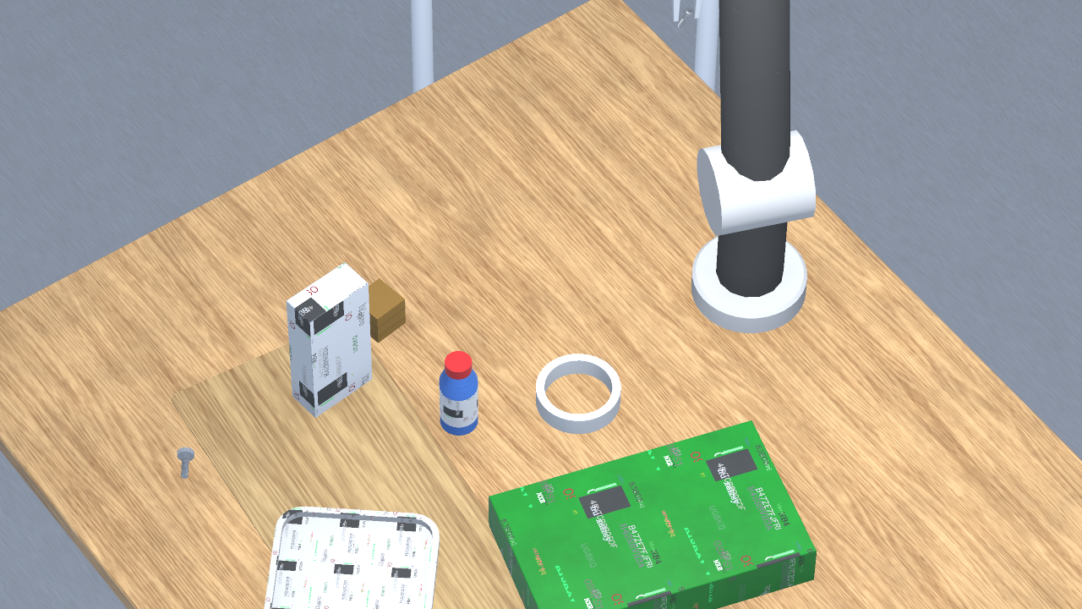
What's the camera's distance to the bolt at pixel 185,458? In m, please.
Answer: Looks like 4.64 m.
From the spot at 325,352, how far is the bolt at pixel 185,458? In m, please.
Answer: About 0.20 m.
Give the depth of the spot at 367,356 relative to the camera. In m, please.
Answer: About 4.69 m.
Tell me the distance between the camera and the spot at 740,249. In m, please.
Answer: I'd say 4.71 m.
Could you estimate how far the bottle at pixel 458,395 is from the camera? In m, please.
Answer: Somewhere near 4.63 m.
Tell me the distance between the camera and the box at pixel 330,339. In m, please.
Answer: About 4.61 m.
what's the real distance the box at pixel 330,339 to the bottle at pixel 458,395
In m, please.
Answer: Best guess: 0.15 m.
